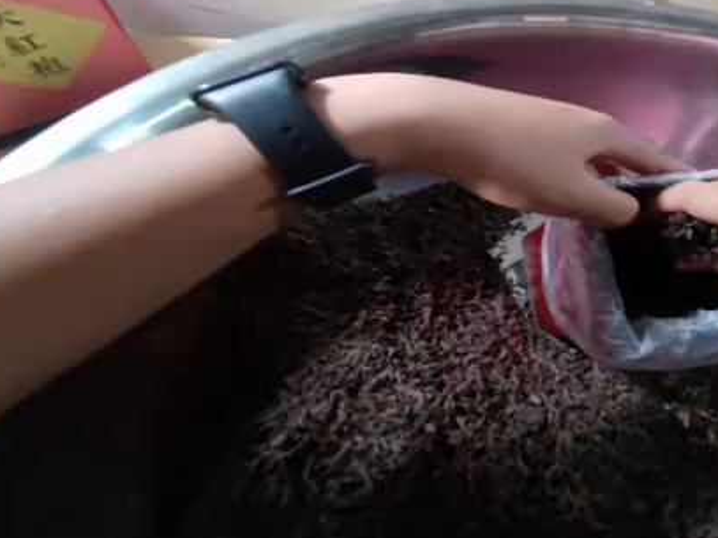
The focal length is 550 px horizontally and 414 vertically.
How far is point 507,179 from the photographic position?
0.627 ft

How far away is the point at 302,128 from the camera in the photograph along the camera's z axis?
171mm

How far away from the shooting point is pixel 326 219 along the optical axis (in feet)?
1.349

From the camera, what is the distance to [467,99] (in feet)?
0.590

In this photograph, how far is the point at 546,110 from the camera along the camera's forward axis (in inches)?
7.60

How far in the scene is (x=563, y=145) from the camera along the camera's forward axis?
191 mm

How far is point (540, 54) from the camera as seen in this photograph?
0.367 meters

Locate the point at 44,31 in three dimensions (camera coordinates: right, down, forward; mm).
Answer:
(-215, -223, 467)

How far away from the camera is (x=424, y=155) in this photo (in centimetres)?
18.2

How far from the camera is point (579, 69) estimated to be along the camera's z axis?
0.380m
